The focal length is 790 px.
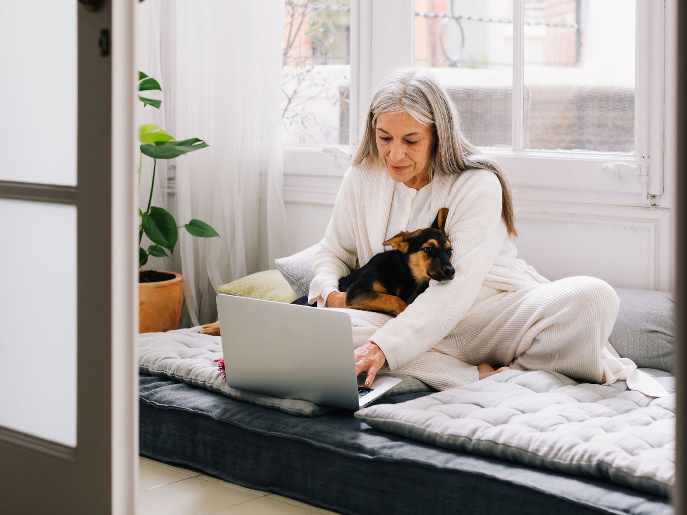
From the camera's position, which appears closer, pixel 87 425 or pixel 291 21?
pixel 87 425

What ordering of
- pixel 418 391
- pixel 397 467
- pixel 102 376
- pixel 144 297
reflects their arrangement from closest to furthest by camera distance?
pixel 102 376 < pixel 397 467 < pixel 418 391 < pixel 144 297

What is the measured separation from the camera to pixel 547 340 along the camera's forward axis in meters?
2.14

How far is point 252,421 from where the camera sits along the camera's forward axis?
189 cm

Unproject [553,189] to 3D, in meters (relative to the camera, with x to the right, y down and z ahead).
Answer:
(0.73, -0.24, 2.79)

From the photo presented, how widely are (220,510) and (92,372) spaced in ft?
1.73

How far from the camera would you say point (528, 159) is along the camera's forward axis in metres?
2.81

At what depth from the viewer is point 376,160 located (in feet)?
8.12

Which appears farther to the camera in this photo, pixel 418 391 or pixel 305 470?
pixel 418 391

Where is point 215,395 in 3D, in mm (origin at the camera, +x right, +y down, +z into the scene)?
(-339, 367, 2082)

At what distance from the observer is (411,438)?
1.75 metres

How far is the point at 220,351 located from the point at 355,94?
1.34m

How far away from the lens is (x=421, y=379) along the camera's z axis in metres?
2.12

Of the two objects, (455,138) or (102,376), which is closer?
(102,376)

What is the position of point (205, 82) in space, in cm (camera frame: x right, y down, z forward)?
(-58, -73, 327)

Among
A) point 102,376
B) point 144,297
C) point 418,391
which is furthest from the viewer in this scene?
point 144,297

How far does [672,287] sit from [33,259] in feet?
6.84

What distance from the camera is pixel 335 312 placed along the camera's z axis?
174 cm

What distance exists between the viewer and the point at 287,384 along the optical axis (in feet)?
6.36

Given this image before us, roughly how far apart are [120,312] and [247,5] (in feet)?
7.26

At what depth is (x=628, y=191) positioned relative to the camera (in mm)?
2658

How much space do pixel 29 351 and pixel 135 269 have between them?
0.32 metres

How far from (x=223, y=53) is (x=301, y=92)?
38 cm
